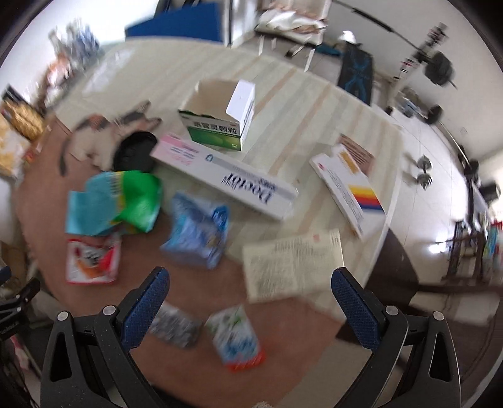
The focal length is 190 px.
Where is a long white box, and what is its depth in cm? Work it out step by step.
Pixel: (226, 179)
Endpoints: (218, 190), (233, 159)
Size in pixels = sqrt((233 - 218)^2 + (190 - 159)^2) = 34 px
Real size ≈ 4.8 cm
Distance from the camera = focal length * real size / size in pixels = 190 * 4.8 / 34 = 26.8 cm
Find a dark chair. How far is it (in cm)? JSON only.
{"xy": [396, 276], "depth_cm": 53.1}
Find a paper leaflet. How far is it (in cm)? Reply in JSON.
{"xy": [292, 264], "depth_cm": 22.7}
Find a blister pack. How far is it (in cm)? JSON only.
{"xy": [174, 326], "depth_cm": 21.6}
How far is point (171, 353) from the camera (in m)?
0.206
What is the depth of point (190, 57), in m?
0.324
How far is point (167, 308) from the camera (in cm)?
22.2
